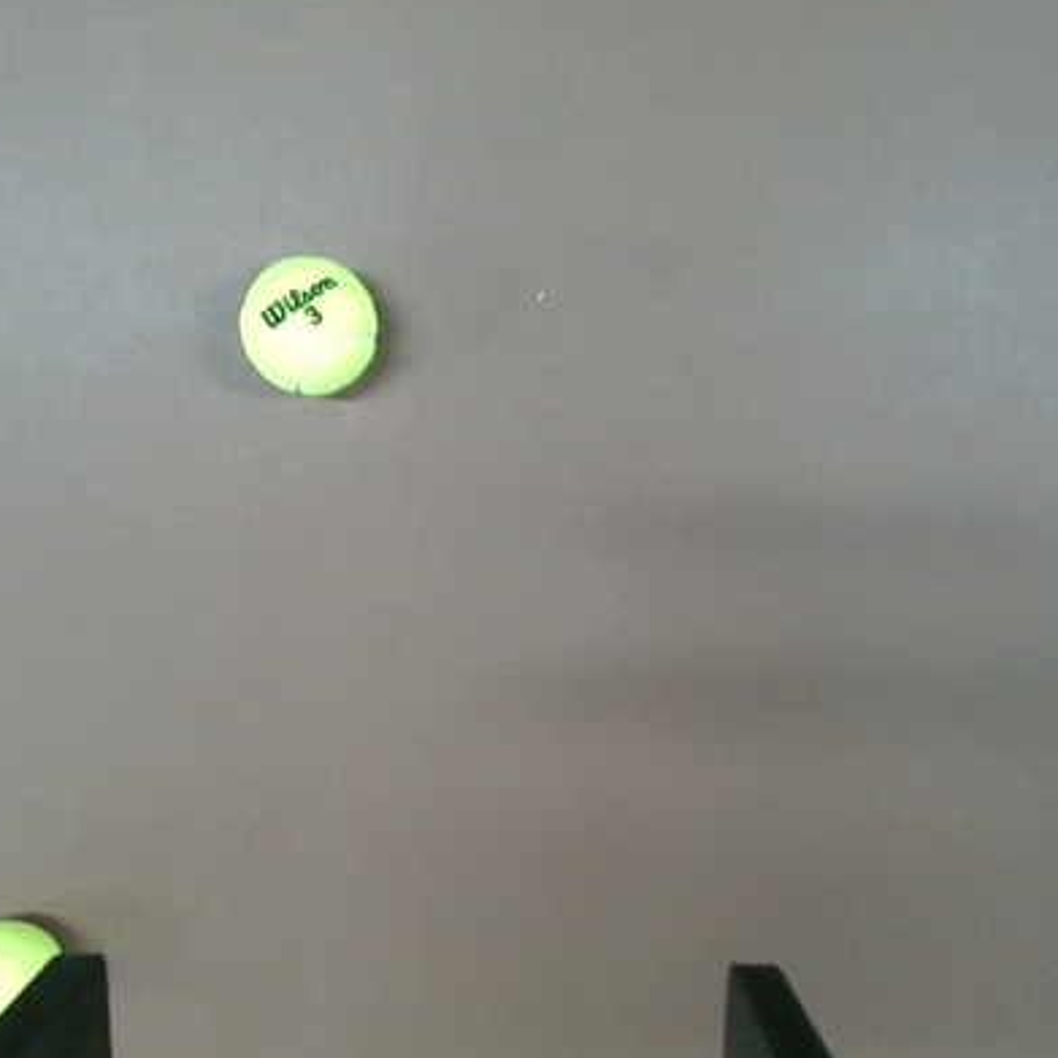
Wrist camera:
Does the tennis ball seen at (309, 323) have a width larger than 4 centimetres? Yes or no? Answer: yes
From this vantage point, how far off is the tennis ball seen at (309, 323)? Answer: Somewhere near 50.8 centimetres.
